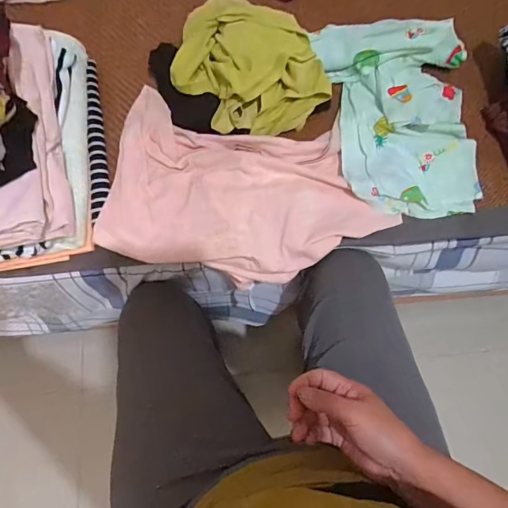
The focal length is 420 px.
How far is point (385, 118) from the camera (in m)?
0.634
